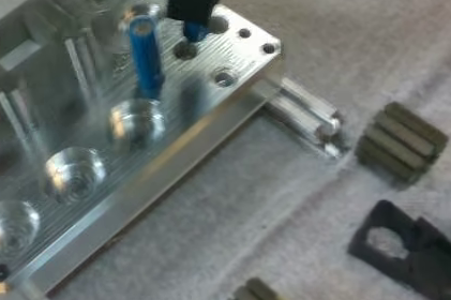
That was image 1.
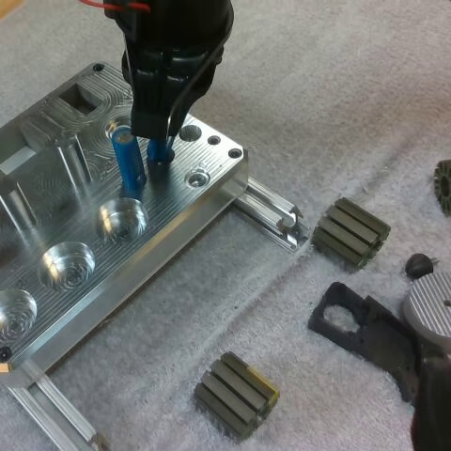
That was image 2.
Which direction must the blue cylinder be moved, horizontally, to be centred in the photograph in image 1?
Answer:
right
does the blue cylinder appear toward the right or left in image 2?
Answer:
left
